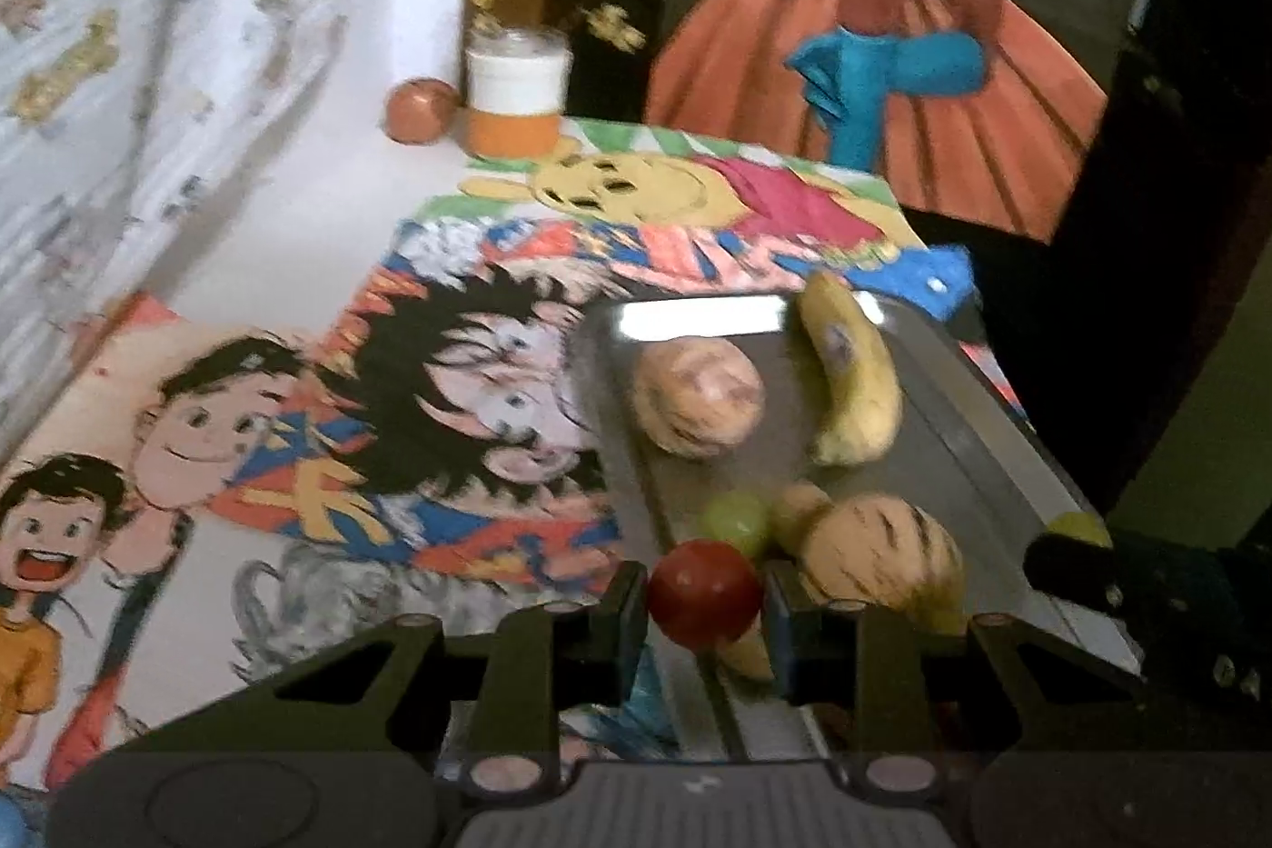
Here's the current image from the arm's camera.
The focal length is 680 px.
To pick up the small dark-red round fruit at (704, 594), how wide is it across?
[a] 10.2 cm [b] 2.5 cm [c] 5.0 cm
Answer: [b] 2.5 cm
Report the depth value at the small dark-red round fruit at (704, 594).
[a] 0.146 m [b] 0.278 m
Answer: [a] 0.146 m
